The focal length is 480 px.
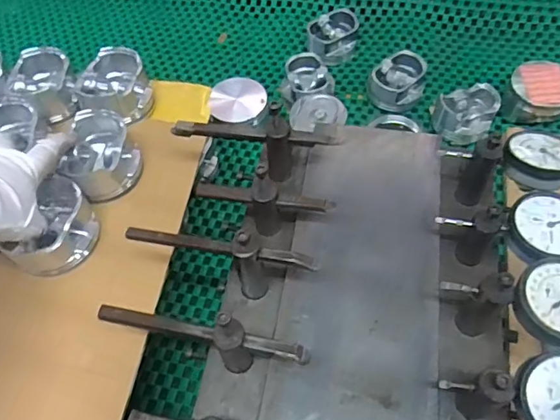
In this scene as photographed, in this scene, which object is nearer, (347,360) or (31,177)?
(347,360)

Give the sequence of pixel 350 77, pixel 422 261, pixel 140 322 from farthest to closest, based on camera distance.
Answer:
1. pixel 350 77
2. pixel 422 261
3. pixel 140 322

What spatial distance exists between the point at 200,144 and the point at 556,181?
0.33 metres

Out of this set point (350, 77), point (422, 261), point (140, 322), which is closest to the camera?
point (140, 322)

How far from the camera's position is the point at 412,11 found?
787 millimetres

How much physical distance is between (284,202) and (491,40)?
0.57 meters

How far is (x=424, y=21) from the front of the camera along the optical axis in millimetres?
782

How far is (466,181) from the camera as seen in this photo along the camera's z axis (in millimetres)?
412

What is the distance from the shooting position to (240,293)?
0.40 meters

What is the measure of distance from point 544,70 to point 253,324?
530mm

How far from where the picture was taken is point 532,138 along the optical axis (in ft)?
1.28

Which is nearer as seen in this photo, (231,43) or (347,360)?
(347,360)

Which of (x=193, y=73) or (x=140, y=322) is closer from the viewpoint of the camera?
(x=140, y=322)

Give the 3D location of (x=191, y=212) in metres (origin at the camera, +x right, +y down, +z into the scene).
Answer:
(-0.112, 0.003, 0.610)

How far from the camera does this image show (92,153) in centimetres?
48.8

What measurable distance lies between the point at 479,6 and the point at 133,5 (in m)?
0.58

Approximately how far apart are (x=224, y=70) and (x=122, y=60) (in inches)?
9.09

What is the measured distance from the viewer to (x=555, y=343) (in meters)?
0.30

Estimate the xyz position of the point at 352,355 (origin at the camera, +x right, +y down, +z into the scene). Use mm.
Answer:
(53, 107, 356)

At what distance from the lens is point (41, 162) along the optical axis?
0.41 metres

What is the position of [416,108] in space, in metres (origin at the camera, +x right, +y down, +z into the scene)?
(0.194, -0.145, 0.688)

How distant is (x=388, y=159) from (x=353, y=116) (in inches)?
10.22

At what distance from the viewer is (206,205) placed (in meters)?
0.61
